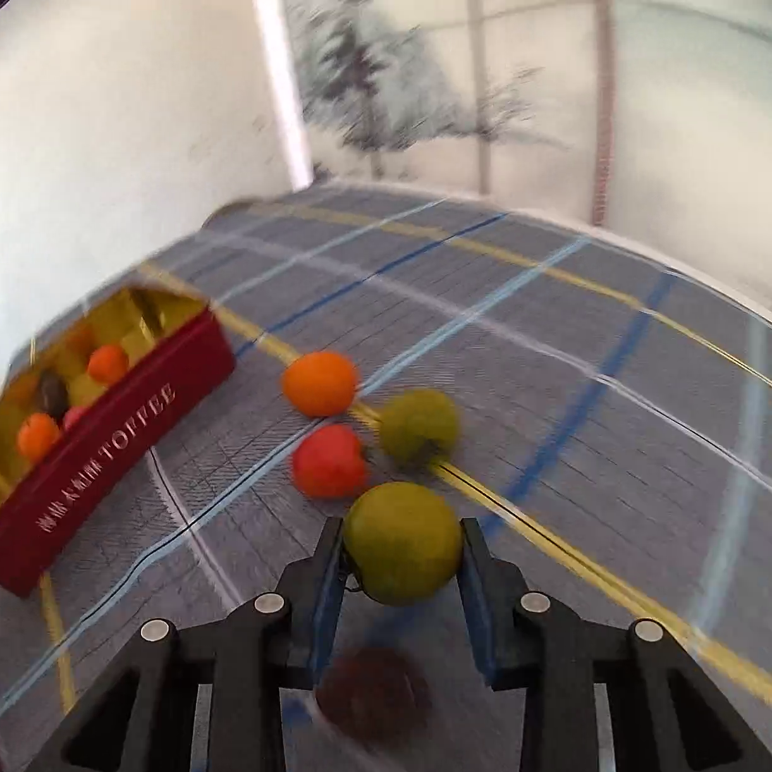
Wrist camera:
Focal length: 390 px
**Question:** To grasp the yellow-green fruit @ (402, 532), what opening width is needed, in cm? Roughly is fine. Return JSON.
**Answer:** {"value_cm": 3}

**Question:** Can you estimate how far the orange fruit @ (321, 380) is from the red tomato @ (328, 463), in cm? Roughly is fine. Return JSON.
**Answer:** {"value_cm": 5}

